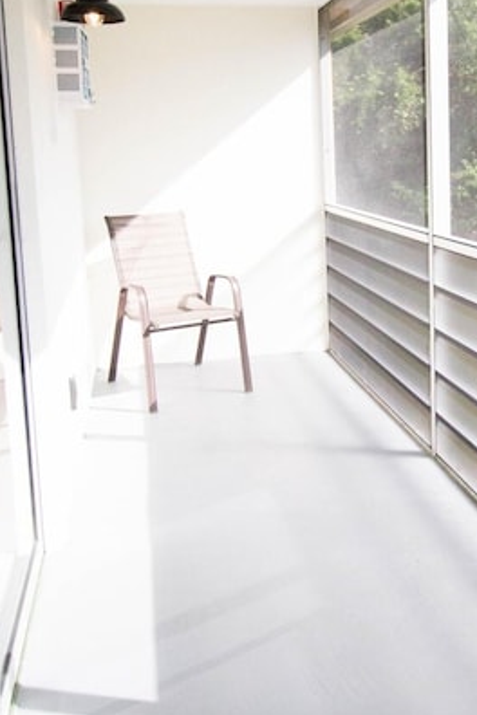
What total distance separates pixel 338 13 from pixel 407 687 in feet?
13.3

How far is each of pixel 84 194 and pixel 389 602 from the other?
3.52 metres

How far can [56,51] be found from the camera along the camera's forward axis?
12.6 feet

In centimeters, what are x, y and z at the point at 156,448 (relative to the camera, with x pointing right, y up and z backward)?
(-36, -41, -418)

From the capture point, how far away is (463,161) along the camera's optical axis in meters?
3.70

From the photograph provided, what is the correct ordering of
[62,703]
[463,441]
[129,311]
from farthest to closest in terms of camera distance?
[129,311], [463,441], [62,703]

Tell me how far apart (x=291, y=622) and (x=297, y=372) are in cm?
277

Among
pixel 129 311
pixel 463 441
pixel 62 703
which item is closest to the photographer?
pixel 62 703

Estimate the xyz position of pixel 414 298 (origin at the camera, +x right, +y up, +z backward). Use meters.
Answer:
(0.86, 0.29, -4.06)

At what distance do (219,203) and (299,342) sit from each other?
109cm

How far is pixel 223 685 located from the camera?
95.5 inches

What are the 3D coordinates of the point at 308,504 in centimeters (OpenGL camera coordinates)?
(29, -57, -348)

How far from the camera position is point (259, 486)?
3.68 meters

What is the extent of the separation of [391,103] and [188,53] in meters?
1.58

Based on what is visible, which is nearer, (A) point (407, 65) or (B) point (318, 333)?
(A) point (407, 65)

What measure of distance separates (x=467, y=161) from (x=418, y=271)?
57 centimetres

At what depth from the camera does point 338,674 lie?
242 cm

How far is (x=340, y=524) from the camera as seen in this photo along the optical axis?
3.30 m

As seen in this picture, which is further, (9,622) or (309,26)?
(309,26)

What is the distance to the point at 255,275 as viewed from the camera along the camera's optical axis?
18.7 feet

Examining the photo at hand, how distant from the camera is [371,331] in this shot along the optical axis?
4.80 m

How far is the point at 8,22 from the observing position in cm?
287

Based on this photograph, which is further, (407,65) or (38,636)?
(407,65)
